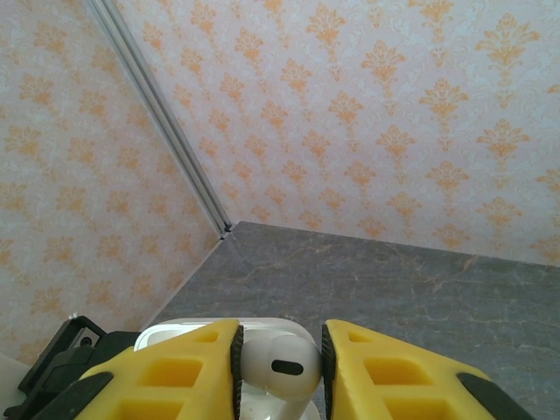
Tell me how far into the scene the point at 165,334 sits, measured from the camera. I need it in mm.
About 106 millimeters.
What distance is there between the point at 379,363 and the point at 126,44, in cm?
About 78.0 centimeters.
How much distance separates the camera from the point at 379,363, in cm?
About 6.9 centimeters.
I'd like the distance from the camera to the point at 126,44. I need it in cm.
About 67.7 centimeters.
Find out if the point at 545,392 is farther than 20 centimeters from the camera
Yes.
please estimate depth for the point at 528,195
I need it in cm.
About 47.6 centimeters.
